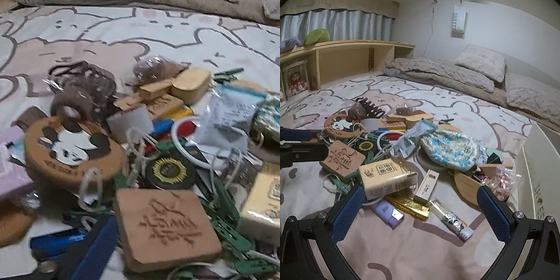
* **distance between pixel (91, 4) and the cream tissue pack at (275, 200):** 84.7 cm
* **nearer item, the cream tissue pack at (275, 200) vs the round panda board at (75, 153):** the cream tissue pack
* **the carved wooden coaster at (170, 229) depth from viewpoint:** 16.8 cm
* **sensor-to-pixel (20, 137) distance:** 21.7 cm
